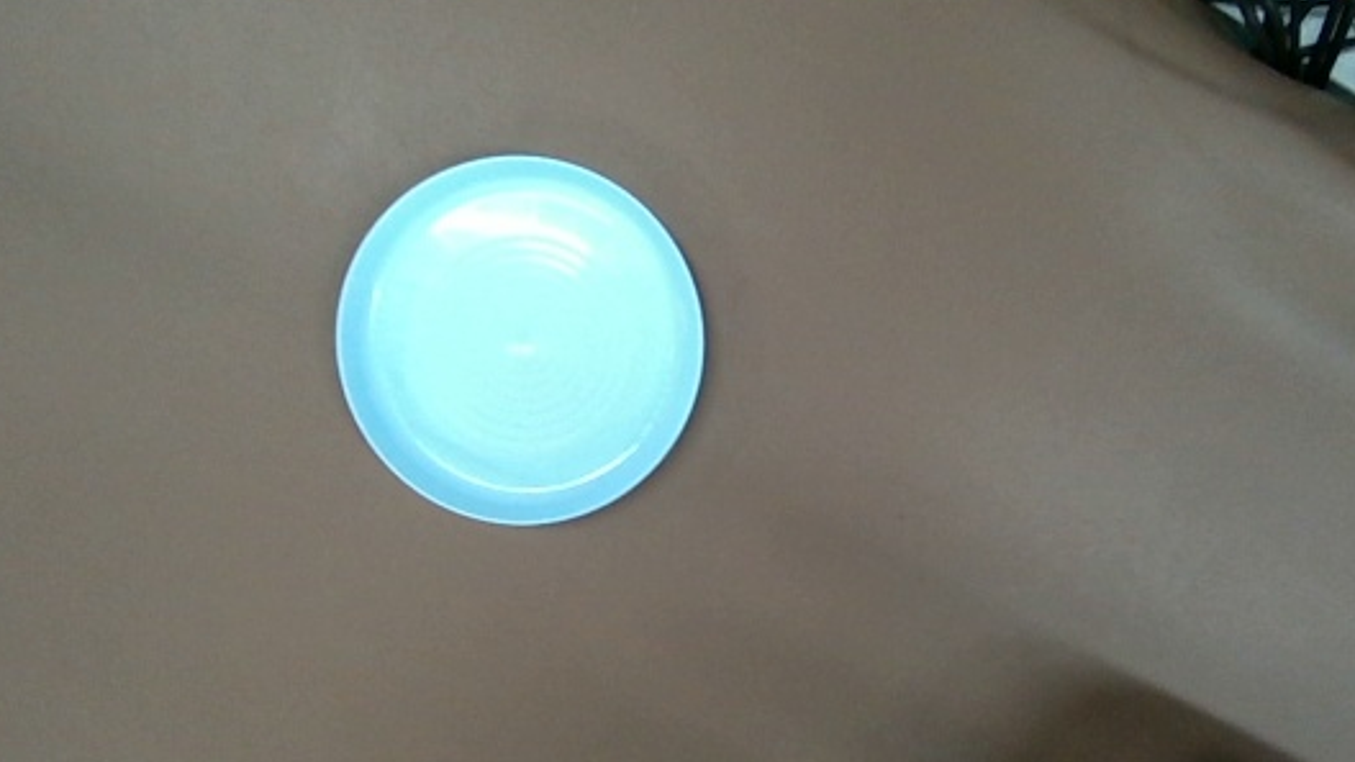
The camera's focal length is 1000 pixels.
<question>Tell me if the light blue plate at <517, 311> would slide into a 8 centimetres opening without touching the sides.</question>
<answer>no</answer>
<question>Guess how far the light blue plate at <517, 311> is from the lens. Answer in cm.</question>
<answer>51.2</answer>
